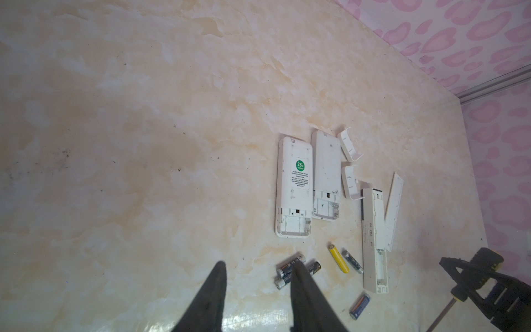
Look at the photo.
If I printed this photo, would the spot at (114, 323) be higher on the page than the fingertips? No.
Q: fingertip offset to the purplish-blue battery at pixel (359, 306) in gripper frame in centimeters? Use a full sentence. For the tool tip to get to the purplish-blue battery at pixel (359, 306), move it 15.3 cm right, 21.0 cm down and 9.6 cm forward.
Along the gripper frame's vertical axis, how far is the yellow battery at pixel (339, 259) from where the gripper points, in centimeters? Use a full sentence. The up/down offset of the yellow battery at pixel (339, 259) from the tool axis, in the gripper frame, is 15.0 cm down.
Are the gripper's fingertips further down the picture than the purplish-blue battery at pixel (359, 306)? No.
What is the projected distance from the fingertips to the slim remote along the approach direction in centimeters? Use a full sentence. For the fingertips to be even with the slim remote, the arm must advance 15.4 cm.
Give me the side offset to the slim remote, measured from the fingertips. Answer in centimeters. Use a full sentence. The off-center distance of the slim remote from the gripper centerline is 18.8 cm right.
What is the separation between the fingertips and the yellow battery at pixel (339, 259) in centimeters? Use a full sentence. The yellow battery at pixel (339, 259) lies roughly 23.0 cm from the fingertips.
